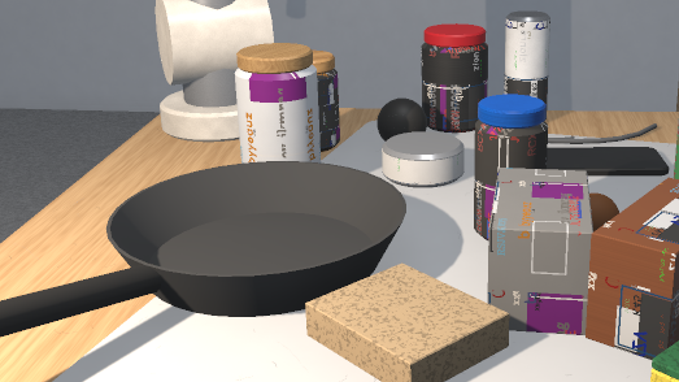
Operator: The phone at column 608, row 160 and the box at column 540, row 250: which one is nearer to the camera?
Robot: The box.
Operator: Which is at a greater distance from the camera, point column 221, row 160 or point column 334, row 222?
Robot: Point column 221, row 160.
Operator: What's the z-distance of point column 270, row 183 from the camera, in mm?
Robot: 846 mm.
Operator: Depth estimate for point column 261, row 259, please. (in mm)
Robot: 749 mm.
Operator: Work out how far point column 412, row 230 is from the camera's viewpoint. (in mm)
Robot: 799 mm.
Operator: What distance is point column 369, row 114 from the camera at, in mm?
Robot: 1149 mm.
